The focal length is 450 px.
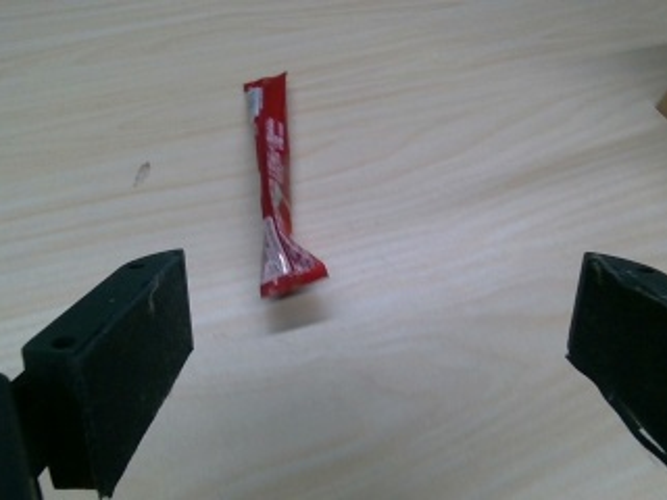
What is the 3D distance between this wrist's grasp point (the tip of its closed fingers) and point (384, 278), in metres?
0.09

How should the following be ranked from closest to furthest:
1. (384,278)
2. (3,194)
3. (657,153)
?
(384,278) → (3,194) → (657,153)

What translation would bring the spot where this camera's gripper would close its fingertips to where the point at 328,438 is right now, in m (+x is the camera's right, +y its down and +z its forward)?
(-0.013, 0.060, 0.048)

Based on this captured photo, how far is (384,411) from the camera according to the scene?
167mm

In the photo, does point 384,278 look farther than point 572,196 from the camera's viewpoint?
No

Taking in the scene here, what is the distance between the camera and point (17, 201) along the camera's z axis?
8.69 inches

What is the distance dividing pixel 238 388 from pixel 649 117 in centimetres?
27.2

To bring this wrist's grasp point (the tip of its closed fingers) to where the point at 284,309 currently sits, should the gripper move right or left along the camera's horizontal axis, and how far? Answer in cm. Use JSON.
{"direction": "left", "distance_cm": 3.2}

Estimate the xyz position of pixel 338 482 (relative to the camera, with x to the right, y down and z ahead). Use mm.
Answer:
(2, 79, 154)

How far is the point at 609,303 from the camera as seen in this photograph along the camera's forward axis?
0.276ft

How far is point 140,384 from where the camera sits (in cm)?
7.7

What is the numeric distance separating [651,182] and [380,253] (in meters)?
0.15

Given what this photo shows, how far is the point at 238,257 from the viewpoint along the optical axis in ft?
0.67

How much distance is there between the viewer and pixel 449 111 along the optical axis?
261mm

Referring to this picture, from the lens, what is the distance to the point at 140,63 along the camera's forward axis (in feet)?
0.93

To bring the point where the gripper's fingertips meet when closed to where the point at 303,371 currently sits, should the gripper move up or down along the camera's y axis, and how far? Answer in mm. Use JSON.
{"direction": "down", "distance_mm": 40}

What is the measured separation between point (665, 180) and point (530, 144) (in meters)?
0.07

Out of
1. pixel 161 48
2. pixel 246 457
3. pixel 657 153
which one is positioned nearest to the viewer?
pixel 246 457

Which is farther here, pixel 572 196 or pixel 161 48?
pixel 161 48

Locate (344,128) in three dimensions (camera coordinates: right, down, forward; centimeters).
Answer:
(0.6, -6.8, 25.2)

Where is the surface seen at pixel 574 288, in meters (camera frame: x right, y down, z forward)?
(0.106, 0.017, 0.197)

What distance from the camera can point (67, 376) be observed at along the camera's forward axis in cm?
6.2

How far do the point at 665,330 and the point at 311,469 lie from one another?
0.12m

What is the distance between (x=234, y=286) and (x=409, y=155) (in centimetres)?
11.6

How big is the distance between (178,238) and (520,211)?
164 mm

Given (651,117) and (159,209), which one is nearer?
(159,209)

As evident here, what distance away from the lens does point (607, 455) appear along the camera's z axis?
15.9 cm
